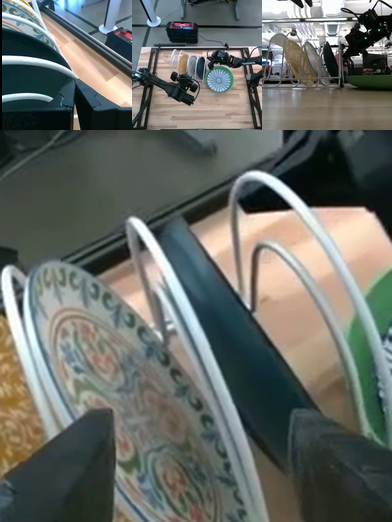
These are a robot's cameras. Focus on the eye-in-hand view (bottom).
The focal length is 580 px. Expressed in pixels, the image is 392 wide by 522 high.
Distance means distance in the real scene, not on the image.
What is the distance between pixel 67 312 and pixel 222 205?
0.346 m

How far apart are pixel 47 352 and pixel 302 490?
0.492ft

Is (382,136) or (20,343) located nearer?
(20,343)

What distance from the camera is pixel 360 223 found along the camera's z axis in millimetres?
536

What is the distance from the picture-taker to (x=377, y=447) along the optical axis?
0.291 ft

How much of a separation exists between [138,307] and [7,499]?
0.443m

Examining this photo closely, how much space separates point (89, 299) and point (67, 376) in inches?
2.60

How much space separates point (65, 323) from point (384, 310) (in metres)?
0.252

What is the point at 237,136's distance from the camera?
222.2 cm

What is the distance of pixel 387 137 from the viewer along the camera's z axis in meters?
0.268

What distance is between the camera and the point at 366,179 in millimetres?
256

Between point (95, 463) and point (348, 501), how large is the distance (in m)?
0.036

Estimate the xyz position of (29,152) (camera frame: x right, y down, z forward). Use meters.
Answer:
(-0.703, -0.729, 2.378)

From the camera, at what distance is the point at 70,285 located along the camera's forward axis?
0.277 m

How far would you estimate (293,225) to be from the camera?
548mm

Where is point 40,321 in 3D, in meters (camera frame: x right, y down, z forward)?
(-0.064, -0.002, 0.233)

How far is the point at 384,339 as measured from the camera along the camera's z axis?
1.345 feet

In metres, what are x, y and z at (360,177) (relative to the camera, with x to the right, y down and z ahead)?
(0.071, -0.065, 0.259)

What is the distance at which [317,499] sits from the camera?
0.303ft
